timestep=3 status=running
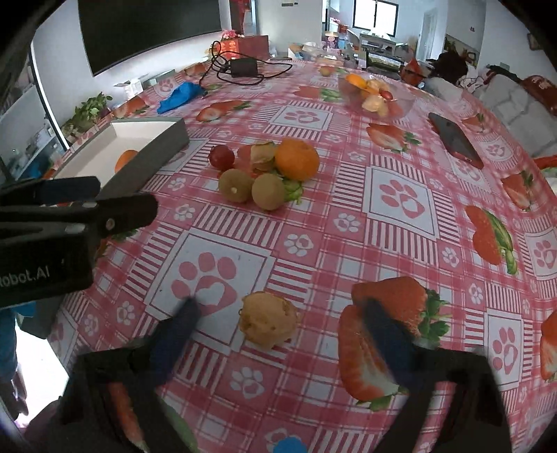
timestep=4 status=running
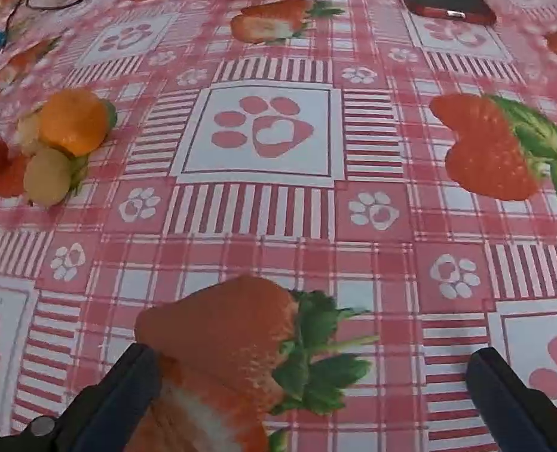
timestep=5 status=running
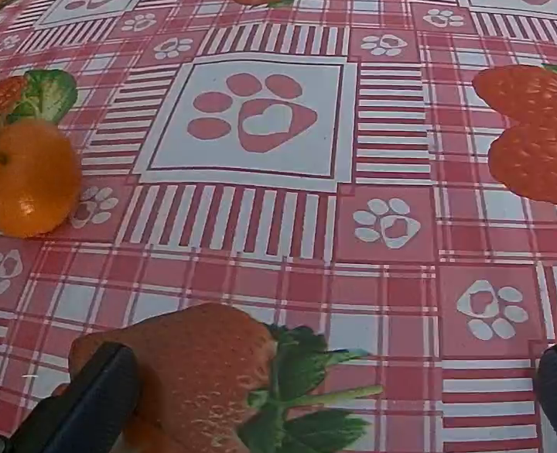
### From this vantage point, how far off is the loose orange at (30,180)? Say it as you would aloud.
Thirteen centimetres.

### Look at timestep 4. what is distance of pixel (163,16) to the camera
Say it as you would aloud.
Twenty-seven centimetres.

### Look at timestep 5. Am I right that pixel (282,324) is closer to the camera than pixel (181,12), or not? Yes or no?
Yes.

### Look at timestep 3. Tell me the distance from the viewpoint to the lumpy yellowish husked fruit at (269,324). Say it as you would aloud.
Nine centimetres.

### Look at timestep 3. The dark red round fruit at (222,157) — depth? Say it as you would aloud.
Eighteen centimetres.

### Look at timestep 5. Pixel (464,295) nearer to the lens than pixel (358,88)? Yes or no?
Yes.

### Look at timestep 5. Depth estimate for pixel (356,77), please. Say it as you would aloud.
Eighteen centimetres.

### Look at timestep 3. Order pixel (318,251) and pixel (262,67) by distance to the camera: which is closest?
Pixel (318,251).

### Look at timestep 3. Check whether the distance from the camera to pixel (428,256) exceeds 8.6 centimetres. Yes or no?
Yes.

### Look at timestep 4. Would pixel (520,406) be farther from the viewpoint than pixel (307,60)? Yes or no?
No.

